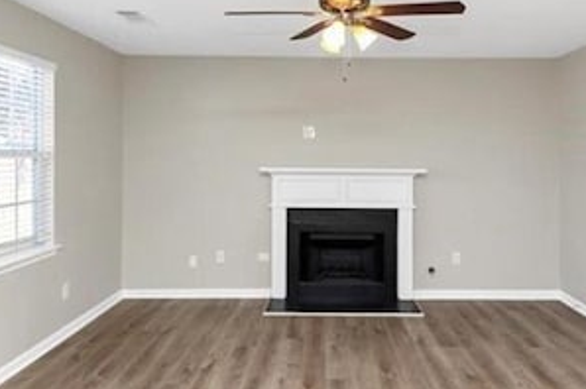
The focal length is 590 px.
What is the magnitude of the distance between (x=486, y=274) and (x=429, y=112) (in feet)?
5.85

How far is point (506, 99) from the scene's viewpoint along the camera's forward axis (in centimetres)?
597

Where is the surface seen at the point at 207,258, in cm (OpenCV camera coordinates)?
(-86, 64, 626)

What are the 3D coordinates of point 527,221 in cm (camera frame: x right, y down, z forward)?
(247, 27, 606)

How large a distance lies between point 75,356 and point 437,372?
8.53 ft

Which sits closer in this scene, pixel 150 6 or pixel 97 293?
pixel 150 6

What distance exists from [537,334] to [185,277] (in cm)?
344

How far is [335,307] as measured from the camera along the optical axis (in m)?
5.80

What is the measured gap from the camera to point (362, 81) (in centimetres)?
607

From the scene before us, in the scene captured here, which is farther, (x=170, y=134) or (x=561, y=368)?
(x=170, y=134)

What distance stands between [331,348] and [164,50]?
3.21 m

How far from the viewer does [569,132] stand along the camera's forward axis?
18.6 ft

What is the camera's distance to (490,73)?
5958mm

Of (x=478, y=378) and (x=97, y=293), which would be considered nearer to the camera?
(x=478, y=378)

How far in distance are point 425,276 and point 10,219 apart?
3.88m

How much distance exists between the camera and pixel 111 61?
5.82m

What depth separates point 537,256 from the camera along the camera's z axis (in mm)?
6079

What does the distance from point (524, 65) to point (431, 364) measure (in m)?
3.37

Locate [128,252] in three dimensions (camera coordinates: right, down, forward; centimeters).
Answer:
(-167, 57, 630)

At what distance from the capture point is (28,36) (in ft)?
13.9

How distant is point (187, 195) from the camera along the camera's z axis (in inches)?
246
